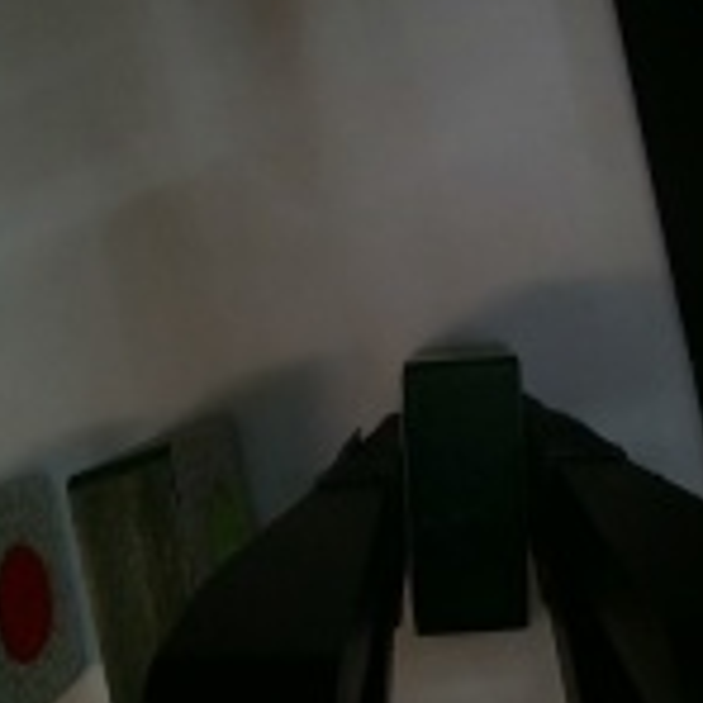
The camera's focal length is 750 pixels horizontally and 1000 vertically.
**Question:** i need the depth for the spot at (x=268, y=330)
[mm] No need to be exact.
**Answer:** about 167 millimetres

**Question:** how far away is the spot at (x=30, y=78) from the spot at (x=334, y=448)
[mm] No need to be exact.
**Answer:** about 92 millimetres

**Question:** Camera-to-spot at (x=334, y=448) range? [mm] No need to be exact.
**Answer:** about 166 millimetres

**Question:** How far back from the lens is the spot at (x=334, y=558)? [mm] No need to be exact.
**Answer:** about 92 millimetres

